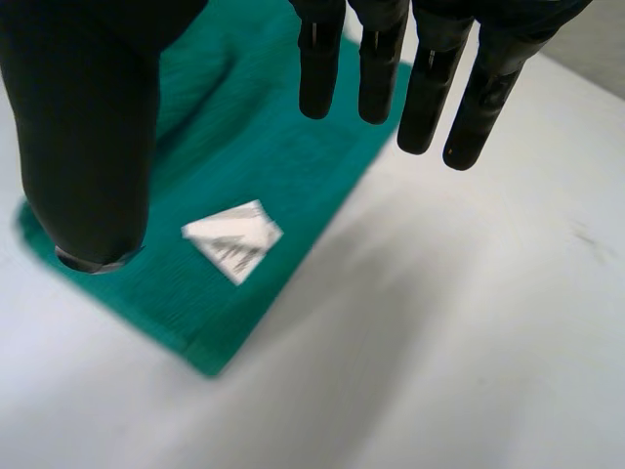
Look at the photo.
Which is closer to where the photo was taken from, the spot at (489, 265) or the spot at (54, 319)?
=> The spot at (54, 319).
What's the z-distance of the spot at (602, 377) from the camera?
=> 0.236 m.
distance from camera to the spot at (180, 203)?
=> 0.244 m.
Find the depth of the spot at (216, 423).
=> 0.172 m.
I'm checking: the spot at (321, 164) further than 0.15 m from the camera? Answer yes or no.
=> Yes.
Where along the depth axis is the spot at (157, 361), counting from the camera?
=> 0.184 m.
